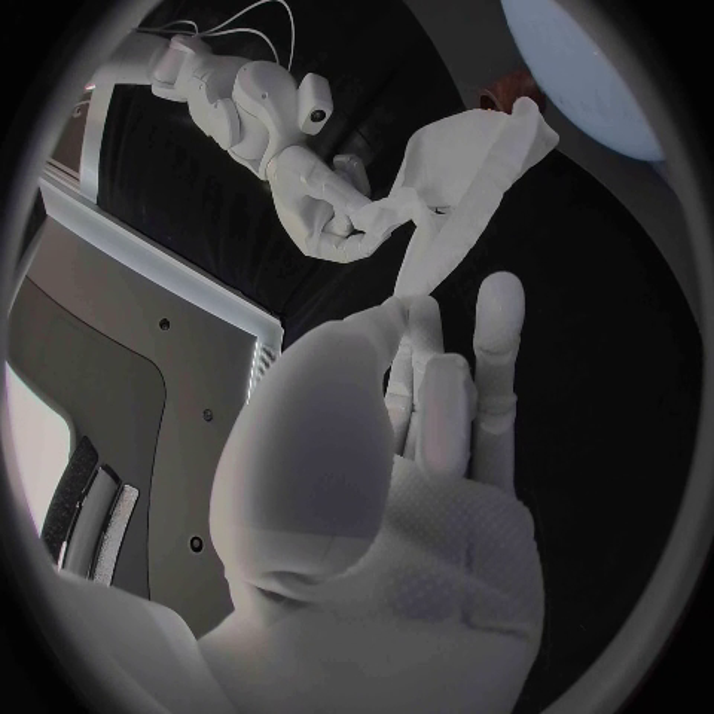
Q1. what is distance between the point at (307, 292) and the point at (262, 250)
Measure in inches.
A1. 15.1 inches

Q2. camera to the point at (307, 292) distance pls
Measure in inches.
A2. 53.7 inches

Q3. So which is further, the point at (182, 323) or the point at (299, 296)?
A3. the point at (299, 296)

